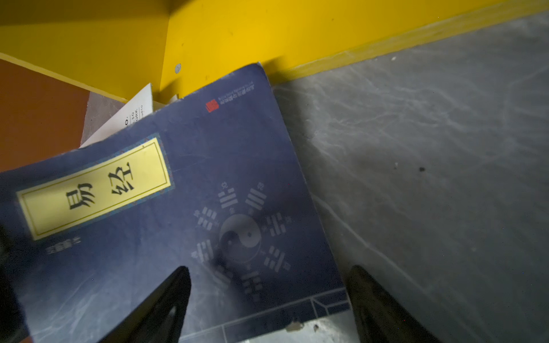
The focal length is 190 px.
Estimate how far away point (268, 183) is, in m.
0.103
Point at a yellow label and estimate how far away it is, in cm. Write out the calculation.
Location: (69, 200)
Edge pixels: (87, 168), (105, 214)
Apparent size = √((105 - 87)² + (214 - 168)²) = 49 px
Actual size ≈ 3.0 cm
Depth = focal length · actual size / apparent size = 190 · 3.0 / 49 = 11.6 cm
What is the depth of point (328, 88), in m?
0.118
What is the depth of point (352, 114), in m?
0.108
